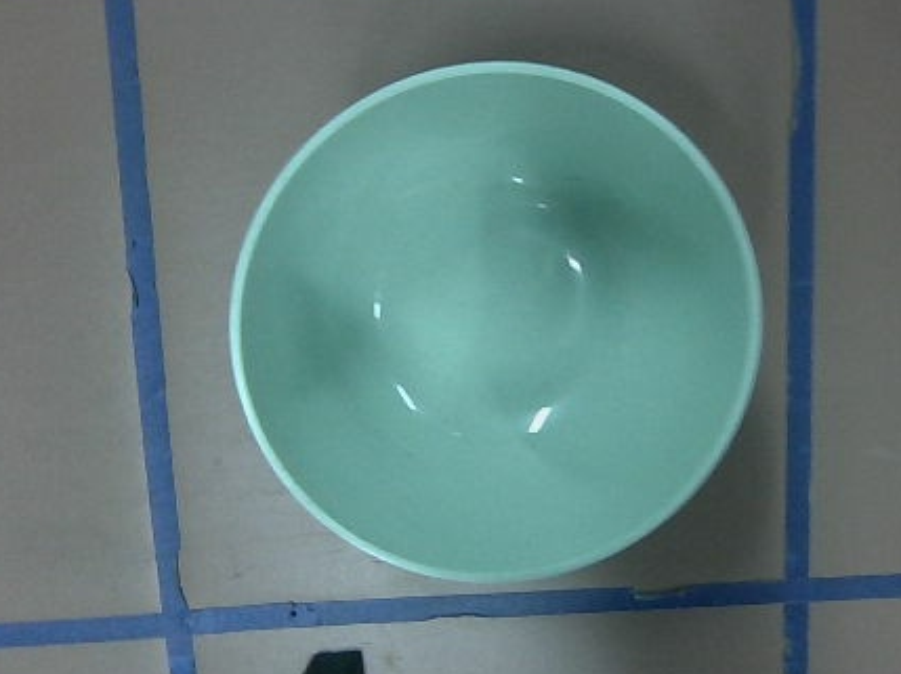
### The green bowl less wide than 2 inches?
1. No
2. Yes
1. No

